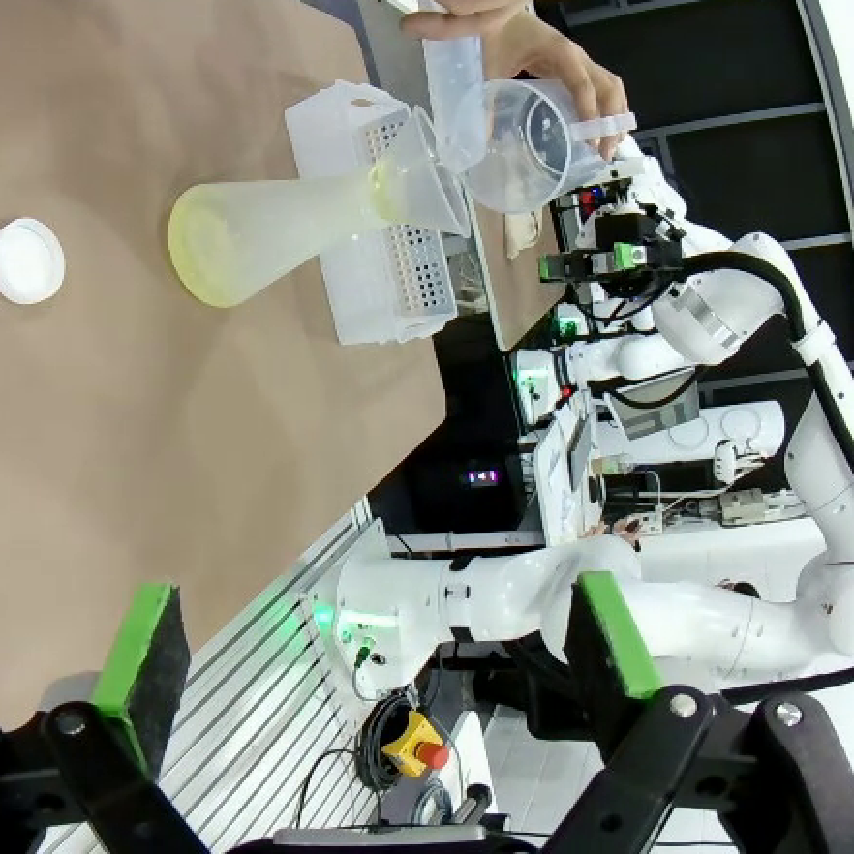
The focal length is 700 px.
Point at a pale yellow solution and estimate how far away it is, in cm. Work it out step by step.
Location: (223, 258)
Edges: (171, 251), (388, 223)
Size in the image = sqrt((388 - 171)**2 + (251 - 223)**2) = 219 px
Real size ~ 17.3 cm
Depth = focal length * real size / size in the image = 700 * 17.3 / 219 = 55.3 cm
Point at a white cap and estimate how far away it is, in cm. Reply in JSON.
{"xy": [26, 252], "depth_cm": 39.3}
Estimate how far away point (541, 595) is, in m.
0.846
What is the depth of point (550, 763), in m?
3.009
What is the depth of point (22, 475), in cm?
38.0
